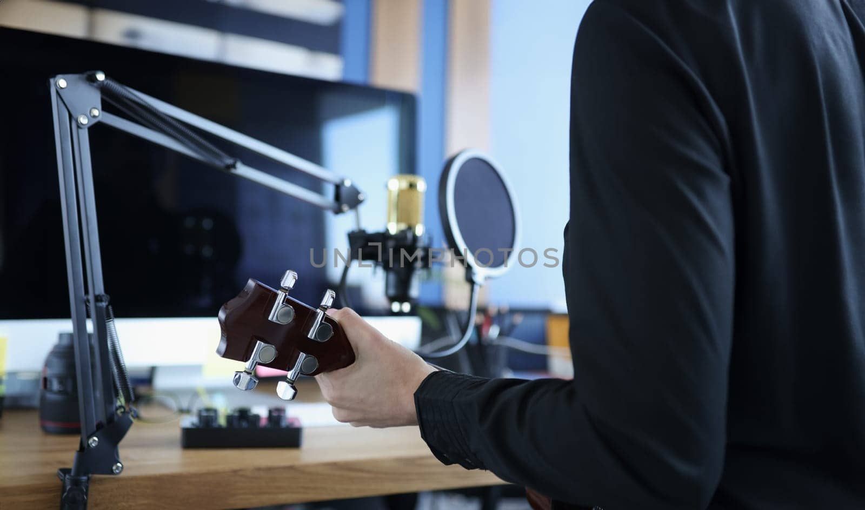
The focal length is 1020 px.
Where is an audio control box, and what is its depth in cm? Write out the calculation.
Pixel: (240, 430)
Opposite edges: (181, 430), (302, 430)
Size in pixels = 302 − 181 = 121 px
Physical size ≈ 13.3 cm
Depth = focal length × physical size / size in pixels = 1020 × 13.3 / 121 = 112.1 cm
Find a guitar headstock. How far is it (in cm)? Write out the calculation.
Pixel: (280, 335)
Opposite edges: (220, 321), (353, 354)
Size in pixels = √((353 − 220)² + (354 − 321)²) = 137 px
Physical size ≈ 11.7 cm
Depth = focal length × physical size / size in pixels = 1020 × 11.7 / 137 = 87.1 cm
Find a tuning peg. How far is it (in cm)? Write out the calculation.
Pixel: (279, 302)
Opposite edges: (279, 323), (290, 270)
Size in pixels = √((290 − 279)² + (323 − 270)²) = 54 px
Physical size ≈ 4.7 cm
Depth = focal length × physical size / size in pixels = 1020 × 4.7 / 54 = 88.8 cm
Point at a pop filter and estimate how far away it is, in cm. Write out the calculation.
Pixel: (478, 227)
Opposite edges: (467, 342), (481, 152)
Size in pixels = √((481 − 467)² + (342 − 152)²) = 191 px
Physical size ≈ 24.1 cm
Depth = focal length × physical size / size in pixels = 1020 × 24.1 / 191 = 128.7 cm
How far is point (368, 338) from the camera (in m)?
0.891
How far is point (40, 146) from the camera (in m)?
1.254
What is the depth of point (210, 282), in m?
1.338
